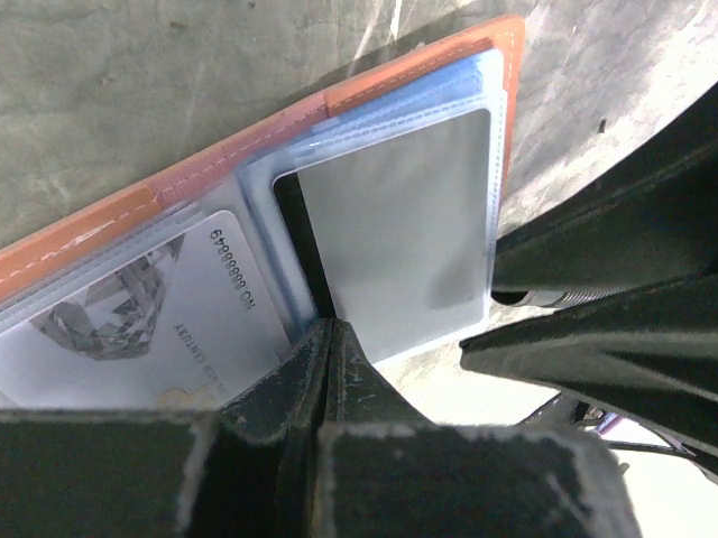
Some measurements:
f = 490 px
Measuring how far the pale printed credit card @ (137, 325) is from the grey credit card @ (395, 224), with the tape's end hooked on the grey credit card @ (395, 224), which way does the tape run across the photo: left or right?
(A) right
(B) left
(B) left
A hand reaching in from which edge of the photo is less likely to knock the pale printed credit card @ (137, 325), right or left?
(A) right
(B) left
(A) right
